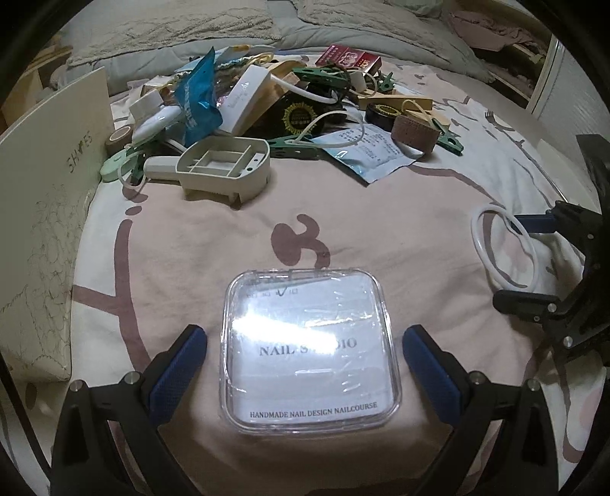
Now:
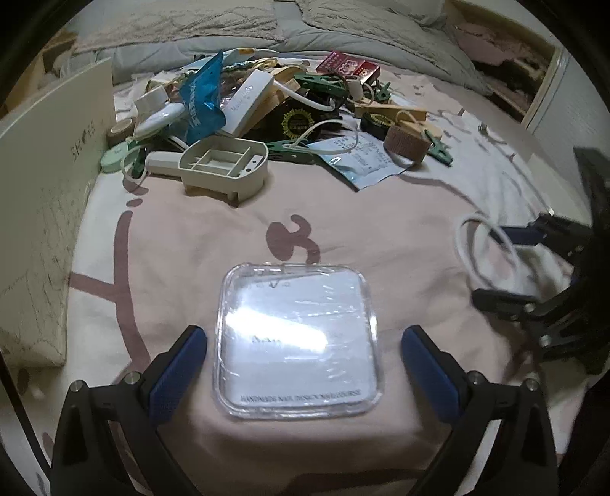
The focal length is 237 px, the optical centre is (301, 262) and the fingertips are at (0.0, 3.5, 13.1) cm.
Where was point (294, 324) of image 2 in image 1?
[304, 335]
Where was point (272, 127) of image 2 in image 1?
[273, 123]
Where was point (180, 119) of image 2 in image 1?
[176, 122]
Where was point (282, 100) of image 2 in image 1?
[281, 95]
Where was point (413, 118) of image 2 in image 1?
[419, 107]
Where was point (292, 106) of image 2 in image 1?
[293, 100]
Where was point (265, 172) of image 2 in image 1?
[268, 170]
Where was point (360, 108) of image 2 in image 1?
[364, 99]
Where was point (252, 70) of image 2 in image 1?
[247, 65]
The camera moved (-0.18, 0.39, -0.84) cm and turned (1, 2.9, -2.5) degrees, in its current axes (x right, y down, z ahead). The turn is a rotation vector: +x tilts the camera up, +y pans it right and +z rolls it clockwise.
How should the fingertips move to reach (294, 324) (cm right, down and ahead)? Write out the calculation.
In image 1: (304, 335)
Lens distortion: small
With the camera's turn undone = (304, 335) rotated by (-1, -2.9, 2.5) degrees = (289, 339)
Disparity in y = 339 - 324 = 15 px
Pixels from centre = 339 - 262 = 77 px
Depth = (focal length × move down - pixels from centre × move ahead) / disparity = (237 × 0.39 - 77 × (-0.84)) / 15 = (92.43 - (-64.68)) / 15 = 157.11 / 15 = 10.5 cm
Right of the camera = (x - centre x) × depth / focal length = (294 - 301) × 10.5 / 237 = -0.3 cm
Down from the camera = (y - centre y) × depth / focal length = (324 - 262) × 10.5 / 237 = 2.7 cm
From the fingertips = (right, down, depth) - fingertips = (-0.3, 2.7, 10.5) - (0.0, 3.5, 13.1) = (-0.3, -0.8, -2.6) cm
If I closed now, would that point be between the fingertips? maybe
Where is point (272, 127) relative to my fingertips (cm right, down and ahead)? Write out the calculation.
In image 1: (273, 123)
Lens distortion: too large to triangulate
Estimated depth ≈ 17.1 cm
Right of the camera ≈ -2.4 cm
Down from the camera ≈ -11.2 cm
From the fingertips = (right, down, depth) - fingertips = (-2.4, -11.2, 17.1) - (0.0, 3.5, 13.1) = (-2.4, -14.7, 4.0) cm
If I closed now, would that point be between the fingertips? no
